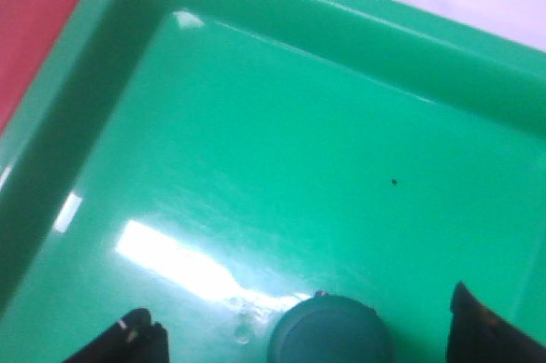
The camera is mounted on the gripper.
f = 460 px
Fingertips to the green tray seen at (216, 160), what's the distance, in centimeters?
14.3 cm.
